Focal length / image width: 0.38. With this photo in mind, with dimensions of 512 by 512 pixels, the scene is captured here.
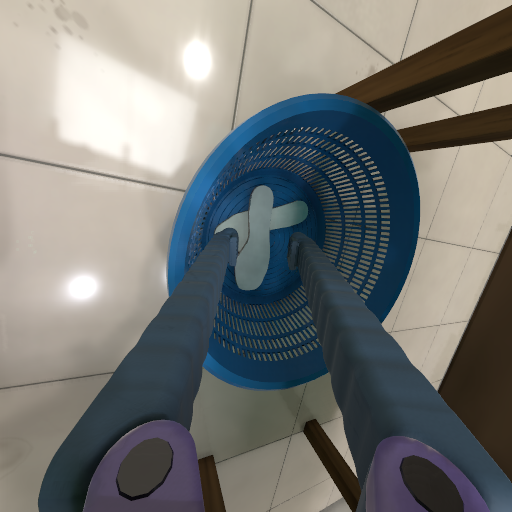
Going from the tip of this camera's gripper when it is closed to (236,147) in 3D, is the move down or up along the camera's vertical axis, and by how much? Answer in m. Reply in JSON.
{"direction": "up", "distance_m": 0.110}

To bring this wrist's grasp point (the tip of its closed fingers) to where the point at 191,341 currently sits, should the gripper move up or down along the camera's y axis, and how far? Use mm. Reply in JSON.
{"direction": "down", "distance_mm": 44}

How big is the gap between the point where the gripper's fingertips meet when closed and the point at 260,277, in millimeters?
236

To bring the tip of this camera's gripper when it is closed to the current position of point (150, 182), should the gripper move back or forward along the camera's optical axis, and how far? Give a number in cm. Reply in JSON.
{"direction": "forward", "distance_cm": 9.3}

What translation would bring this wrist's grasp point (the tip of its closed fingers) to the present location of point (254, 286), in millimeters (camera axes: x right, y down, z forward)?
(-14, 86, 227)

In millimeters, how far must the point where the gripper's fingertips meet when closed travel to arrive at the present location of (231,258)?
53

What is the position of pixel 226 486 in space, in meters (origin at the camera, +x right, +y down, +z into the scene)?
(-0.101, 0.788, 0.740)

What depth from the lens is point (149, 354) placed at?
0.07 metres

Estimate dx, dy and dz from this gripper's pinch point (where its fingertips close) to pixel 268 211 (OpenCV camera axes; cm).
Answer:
(1.8, -8.9, 18.5)

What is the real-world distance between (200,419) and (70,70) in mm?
792

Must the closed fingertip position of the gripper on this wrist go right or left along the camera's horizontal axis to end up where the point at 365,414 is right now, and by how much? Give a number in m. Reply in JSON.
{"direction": "right", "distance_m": 0.023}

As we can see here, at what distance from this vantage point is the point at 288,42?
1.397 feet

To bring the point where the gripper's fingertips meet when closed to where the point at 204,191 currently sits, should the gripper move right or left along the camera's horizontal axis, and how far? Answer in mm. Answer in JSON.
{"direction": "left", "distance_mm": 67}

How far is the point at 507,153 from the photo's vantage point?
0.90 metres

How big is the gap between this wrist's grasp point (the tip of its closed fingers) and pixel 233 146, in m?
0.13

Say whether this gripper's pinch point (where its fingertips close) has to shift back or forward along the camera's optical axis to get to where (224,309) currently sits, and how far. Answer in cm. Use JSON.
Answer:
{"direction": "forward", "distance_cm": 15.4}

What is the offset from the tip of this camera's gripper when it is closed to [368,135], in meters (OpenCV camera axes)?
(0.165, -0.177, 0.035)

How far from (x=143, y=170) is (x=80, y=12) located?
0.21 metres

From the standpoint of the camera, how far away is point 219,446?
670 millimetres

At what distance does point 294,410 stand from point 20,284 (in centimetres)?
84.8
